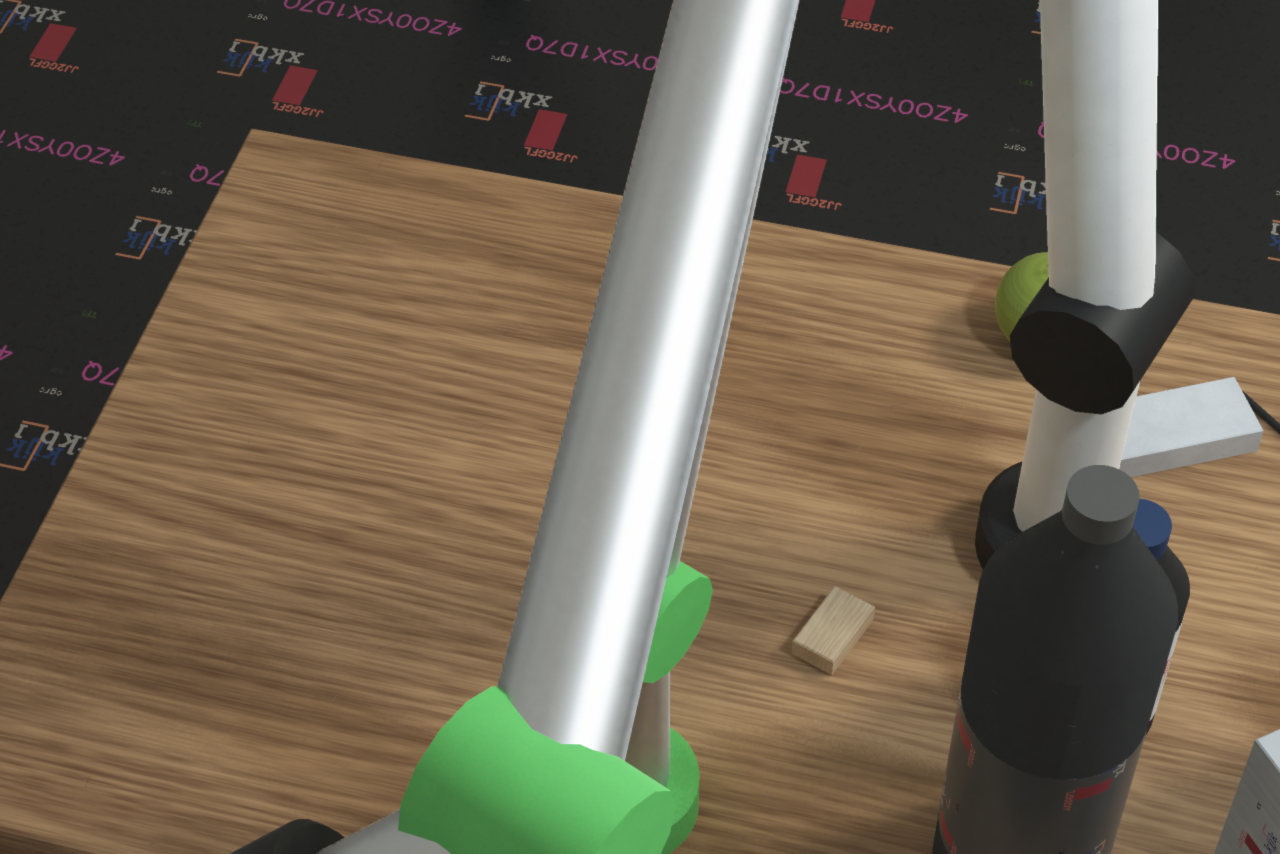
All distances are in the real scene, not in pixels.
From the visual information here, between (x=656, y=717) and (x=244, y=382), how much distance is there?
16.32 inches

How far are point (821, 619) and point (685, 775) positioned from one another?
0.451 ft

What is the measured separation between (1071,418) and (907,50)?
1.664 meters

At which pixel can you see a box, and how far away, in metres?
(1189, 427), 1.383 metres

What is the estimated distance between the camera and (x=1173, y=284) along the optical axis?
3.887 feet

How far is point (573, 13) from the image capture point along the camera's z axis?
9.423ft

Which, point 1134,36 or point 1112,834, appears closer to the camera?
point 1134,36

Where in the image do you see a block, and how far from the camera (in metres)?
(833, 630), 1.301 metres

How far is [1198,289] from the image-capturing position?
2.574m

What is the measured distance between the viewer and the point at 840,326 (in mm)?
1463

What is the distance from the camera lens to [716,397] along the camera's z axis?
1.427 meters

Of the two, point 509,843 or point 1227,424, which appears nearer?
point 509,843

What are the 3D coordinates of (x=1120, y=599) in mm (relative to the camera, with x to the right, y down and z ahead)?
(204, 73, 1004)

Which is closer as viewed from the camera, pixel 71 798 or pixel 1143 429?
pixel 71 798

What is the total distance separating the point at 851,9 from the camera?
2873mm

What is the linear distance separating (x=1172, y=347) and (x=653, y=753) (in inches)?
18.57

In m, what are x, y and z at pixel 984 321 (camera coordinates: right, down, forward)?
(0.213, -0.065, 1.465)

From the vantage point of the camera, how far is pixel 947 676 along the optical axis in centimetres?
129.8

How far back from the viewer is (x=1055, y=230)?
1.143m
